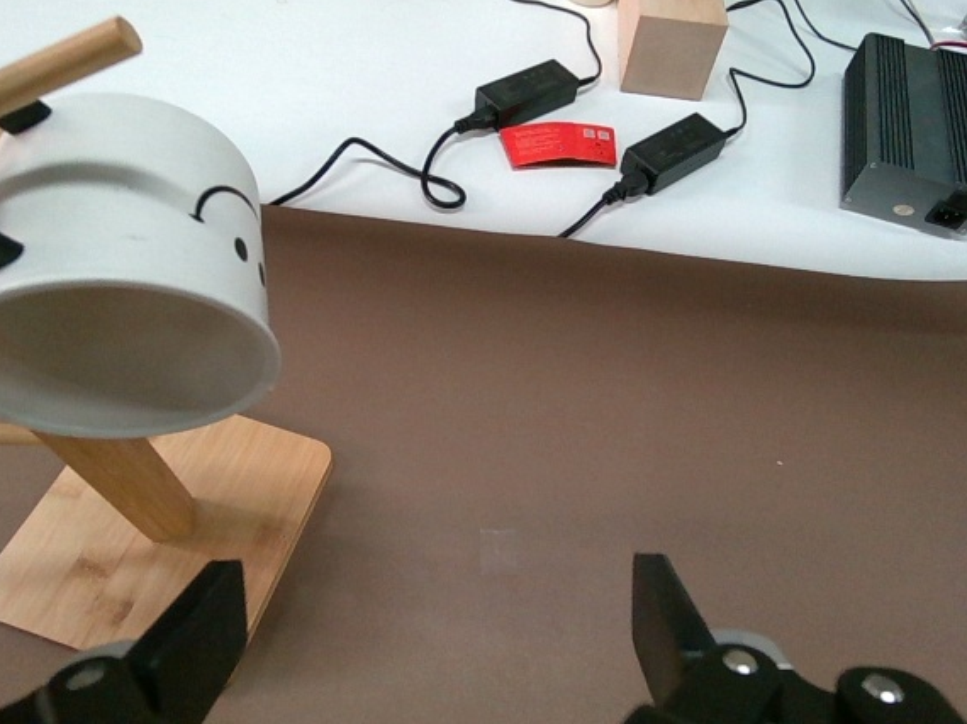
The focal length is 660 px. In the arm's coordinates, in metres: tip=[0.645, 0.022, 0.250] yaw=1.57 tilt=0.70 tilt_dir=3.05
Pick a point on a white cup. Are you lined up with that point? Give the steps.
White cup: at (122, 329)
Going straight down, the gripper lands at: (436, 690)
Gap right in the image ≈ -0.117 m
Gap up in the image ≈ 0.092 m
Image right, in the arm's axes = (cos(yaw), sin(yaw)) = (cos(1.57), sin(1.57)) = (0.001, 1.000)
Image up, in the arm's axes = (-sin(yaw), cos(yaw)) = (-1.000, 0.001)
Move = gap right × image right + gap up × image up = -0.117 × (0.001, 1.000) + 0.092 × (-1.000, 0.001) = (-0.092, -0.117) m
Target = tip + move = (0.645, 0.022) + (-0.092, -0.117) = (0.553, -0.095) m
Length of the move = √((-0.092)² + (-0.117)²) = 0.149 m
Lined up (within 0.02 m)? 0.149 ≥ 0.02, so no
